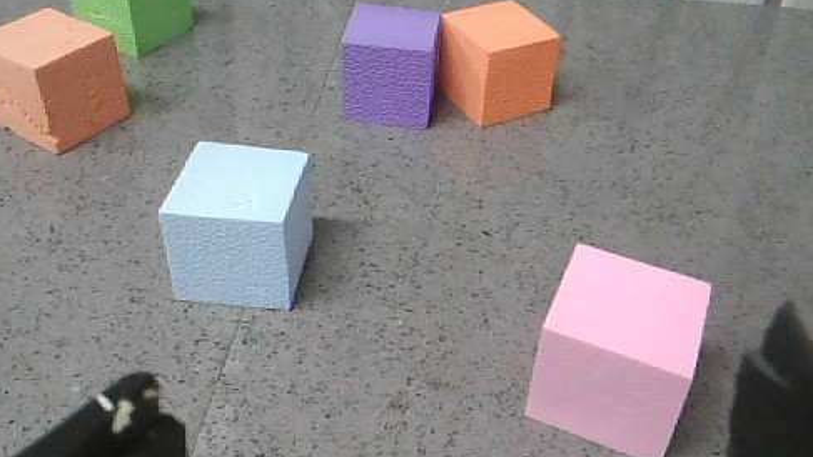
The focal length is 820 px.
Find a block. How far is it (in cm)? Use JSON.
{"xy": [626, 319], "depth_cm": 34.6}
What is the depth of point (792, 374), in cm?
10.4
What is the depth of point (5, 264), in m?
0.436
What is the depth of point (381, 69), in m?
0.537
